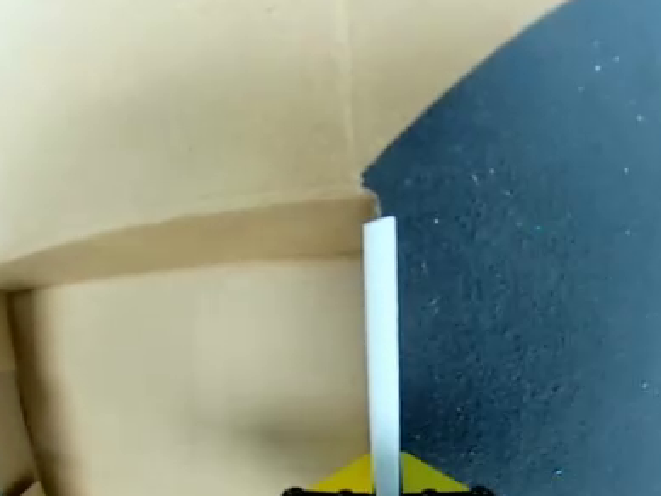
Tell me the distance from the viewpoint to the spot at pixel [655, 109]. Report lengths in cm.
The depth is 9.8 cm.
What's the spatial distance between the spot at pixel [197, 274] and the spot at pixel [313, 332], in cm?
Somewhere around 4.4 cm.
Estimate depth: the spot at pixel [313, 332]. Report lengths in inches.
It's about 4.1 in away.
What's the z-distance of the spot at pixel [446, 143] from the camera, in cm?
About 10.8 cm from the camera.
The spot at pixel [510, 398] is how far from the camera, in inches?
Around 3.7 in.
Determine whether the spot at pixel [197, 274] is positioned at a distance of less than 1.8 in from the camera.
no
